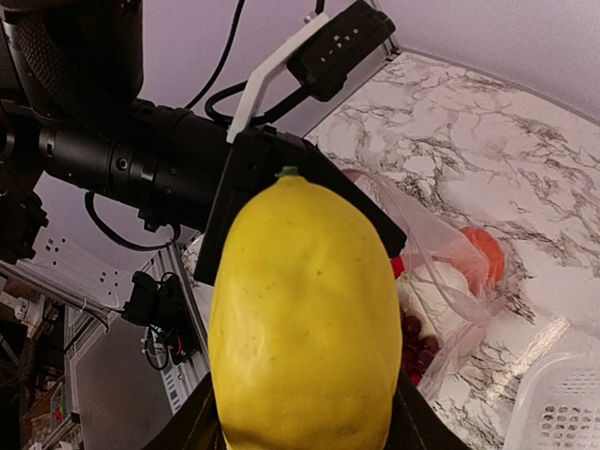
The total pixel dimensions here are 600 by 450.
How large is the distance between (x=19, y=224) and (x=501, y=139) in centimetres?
68.1

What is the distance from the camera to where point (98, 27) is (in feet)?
0.264

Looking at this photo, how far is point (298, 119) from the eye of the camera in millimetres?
689

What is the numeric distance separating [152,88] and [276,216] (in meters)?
0.585

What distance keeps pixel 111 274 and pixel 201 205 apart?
0.396 metres

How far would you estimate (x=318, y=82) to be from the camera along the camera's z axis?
0.135m

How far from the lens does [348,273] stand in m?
0.069

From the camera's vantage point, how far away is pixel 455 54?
1.819 ft

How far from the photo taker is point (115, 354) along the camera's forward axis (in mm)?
652

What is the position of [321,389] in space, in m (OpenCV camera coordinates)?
(0.006, 0.035, 0.061)

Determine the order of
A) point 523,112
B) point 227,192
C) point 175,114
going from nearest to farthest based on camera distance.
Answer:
point 227,192 → point 175,114 → point 523,112

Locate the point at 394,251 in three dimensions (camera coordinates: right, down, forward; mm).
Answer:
(58, 17, 178)

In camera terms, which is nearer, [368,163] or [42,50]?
[42,50]

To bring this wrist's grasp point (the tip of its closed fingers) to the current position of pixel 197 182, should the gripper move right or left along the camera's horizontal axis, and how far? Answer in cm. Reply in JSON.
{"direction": "left", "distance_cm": 4.3}

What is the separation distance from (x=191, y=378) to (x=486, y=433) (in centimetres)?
46.1

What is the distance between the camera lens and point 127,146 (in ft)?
0.434

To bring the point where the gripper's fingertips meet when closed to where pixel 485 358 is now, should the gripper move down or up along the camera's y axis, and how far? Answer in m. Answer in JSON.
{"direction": "down", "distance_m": 0.103}

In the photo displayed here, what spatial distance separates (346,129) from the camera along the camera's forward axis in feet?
2.034

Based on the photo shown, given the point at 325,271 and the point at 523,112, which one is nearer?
the point at 325,271

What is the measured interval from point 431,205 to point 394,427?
40.7 centimetres

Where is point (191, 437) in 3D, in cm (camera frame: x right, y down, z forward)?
(-2.4, 5.2, 6.4)

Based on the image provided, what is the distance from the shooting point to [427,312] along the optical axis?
11.93 inches

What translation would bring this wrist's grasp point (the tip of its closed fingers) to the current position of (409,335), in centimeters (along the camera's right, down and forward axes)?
(11.7, 6.2, 20.4)

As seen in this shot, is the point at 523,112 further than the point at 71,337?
No

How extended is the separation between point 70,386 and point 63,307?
18.29 inches

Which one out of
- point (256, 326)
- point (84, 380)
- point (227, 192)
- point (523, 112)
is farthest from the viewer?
point (84, 380)

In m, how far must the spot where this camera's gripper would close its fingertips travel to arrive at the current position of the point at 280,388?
0.037
